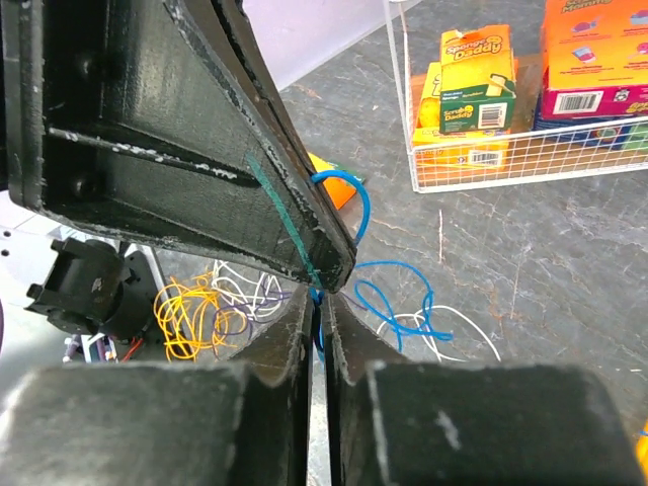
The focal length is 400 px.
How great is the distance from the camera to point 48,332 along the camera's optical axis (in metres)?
0.53

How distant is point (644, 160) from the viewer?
407 mm

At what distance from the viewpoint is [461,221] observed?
0.44 m

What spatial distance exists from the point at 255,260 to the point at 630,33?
1.419ft

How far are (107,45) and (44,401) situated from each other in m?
0.09

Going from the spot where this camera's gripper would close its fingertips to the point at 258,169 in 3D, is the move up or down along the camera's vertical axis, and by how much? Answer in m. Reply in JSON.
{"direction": "up", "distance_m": 0.037}

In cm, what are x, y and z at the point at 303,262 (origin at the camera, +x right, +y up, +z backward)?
(-0.5, -0.5, -10.7)

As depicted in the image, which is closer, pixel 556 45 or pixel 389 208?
pixel 556 45

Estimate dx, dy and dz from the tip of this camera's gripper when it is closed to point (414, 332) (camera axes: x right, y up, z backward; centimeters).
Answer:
(9.5, -7.1, -24.7)

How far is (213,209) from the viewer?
4.18 inches

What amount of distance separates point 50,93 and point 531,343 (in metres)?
0.40

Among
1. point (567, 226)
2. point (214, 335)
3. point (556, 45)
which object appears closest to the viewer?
point (556, 45)

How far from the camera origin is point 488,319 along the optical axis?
0.39m

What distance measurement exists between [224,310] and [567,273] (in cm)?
37.2

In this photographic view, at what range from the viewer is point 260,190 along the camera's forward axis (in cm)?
10.2

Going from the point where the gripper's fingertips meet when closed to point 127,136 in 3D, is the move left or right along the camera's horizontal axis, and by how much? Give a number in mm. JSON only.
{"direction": "left", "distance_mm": 47}

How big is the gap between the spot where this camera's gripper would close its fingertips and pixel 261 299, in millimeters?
328

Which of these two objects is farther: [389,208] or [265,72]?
[389,208]

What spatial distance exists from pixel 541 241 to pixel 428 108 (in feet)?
0.63

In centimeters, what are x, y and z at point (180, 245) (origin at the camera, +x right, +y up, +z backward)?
(-3.8, -0.1, -10.6)

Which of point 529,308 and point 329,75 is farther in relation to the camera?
point 329,75

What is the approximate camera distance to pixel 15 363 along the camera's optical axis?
0.52 metres

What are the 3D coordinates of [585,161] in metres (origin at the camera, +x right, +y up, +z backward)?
(0.281, 0.087, -0.417)

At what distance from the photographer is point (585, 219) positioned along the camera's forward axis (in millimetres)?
405

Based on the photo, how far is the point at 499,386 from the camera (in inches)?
1.29

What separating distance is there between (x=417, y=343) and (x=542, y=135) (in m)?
0.24

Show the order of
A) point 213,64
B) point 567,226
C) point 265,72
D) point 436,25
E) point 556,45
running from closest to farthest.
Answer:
point 213,64, point 265,72, point 556,45, point 567,226, point 436,25
